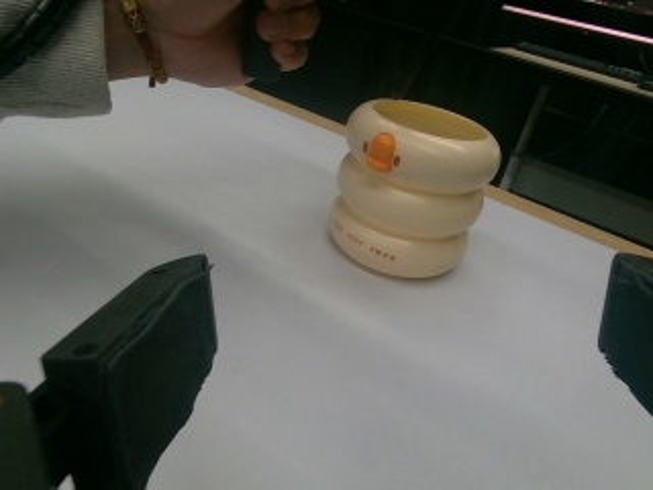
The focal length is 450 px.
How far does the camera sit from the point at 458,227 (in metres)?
0.278

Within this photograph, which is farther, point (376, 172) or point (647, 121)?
point (647, 121)

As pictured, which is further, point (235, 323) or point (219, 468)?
point (235, 323)

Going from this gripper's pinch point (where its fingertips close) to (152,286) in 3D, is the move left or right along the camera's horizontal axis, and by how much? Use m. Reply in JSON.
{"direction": "left", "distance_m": 0.049}

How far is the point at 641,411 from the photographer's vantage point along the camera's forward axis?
22.7 cm

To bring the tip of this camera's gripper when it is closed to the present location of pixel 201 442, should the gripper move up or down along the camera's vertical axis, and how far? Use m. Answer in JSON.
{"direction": "down", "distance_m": 0.071}

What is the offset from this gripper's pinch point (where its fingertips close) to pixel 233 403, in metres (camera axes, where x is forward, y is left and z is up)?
(0.086, 0.059, -0.062)

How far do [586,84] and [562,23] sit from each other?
50.3cm

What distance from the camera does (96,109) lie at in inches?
9.45

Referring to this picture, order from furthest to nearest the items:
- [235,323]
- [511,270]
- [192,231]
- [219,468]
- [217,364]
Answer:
[511,270] → [192,231] → [235,323] → [217,364] → [219,468]

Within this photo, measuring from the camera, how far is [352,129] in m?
0.279

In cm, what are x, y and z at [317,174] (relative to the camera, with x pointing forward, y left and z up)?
(43.0, 0.8, 6.8)

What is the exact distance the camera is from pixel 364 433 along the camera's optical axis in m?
0.194

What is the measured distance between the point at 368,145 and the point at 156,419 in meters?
0.212

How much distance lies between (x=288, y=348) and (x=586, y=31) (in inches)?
63.52

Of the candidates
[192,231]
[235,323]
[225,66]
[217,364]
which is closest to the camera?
[217,364]

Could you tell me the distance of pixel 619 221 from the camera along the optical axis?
156.8 centimetres

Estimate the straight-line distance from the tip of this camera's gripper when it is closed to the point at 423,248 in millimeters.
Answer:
175

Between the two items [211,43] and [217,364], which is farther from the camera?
[211,43]

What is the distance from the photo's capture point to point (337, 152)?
0.493 meters

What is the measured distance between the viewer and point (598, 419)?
219 millimetres

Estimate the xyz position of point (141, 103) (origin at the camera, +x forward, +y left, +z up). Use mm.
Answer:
(506, 201, 156)

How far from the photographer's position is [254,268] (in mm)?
283

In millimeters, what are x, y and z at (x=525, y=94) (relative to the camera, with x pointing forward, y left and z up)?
(1562, -730, 551)

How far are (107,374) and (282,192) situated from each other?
1.076 feet

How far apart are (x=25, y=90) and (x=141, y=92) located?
34.0cm

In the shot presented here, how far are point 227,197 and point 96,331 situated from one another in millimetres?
298
